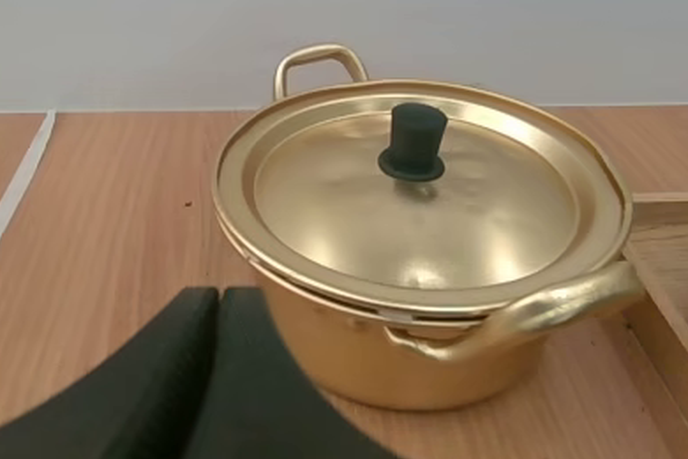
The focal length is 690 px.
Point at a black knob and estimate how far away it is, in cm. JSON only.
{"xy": [411, 140], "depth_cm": 27.3}
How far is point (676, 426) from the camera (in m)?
0.268
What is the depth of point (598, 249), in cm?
24.4
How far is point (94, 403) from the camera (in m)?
0.077
